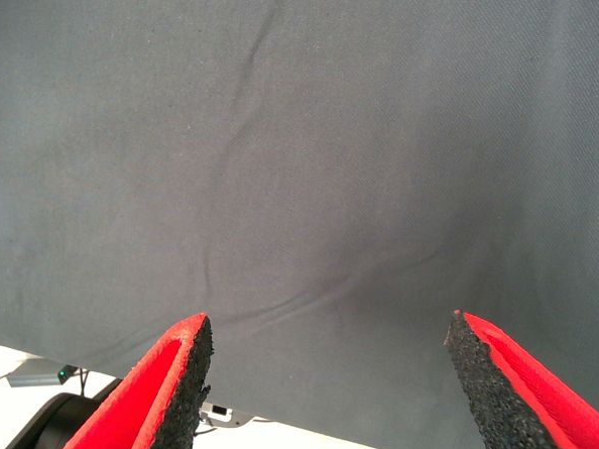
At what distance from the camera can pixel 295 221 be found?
0.205 metres

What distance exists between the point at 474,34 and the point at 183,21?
0.433ft

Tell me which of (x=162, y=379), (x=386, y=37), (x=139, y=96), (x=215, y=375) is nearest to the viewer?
(x=162, y=379)

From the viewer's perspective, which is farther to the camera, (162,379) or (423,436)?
(423,436)

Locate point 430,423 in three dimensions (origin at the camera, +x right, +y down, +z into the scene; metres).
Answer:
(0.079, 0.121, 0.232)

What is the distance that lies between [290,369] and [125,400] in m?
0.176

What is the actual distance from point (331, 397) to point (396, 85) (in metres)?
0.181

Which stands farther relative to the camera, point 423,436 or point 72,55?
point 423,436

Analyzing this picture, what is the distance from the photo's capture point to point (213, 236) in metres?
0.213

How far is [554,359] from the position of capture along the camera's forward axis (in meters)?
0.208

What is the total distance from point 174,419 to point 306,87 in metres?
0.155

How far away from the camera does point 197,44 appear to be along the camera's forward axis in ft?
0.606

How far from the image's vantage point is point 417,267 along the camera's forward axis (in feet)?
0.670

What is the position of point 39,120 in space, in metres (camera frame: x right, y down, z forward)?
(-0.138, -0.055, 0.205)

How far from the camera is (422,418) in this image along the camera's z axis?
23.2 centimetres

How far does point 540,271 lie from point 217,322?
0.178 m

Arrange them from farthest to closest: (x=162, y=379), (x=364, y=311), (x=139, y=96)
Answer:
(x=364, y=311), (x=139, y=96), (x=162, y=379)

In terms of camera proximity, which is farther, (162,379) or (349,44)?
(349,44)

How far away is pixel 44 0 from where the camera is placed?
0.187 meters

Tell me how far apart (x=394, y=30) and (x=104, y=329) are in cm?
23.4

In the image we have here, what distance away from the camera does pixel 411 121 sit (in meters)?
0.183

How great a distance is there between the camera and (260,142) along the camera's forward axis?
0.641 ft

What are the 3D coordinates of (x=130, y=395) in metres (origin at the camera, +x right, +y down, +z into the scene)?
(-0.031, 0.031, 0.070)
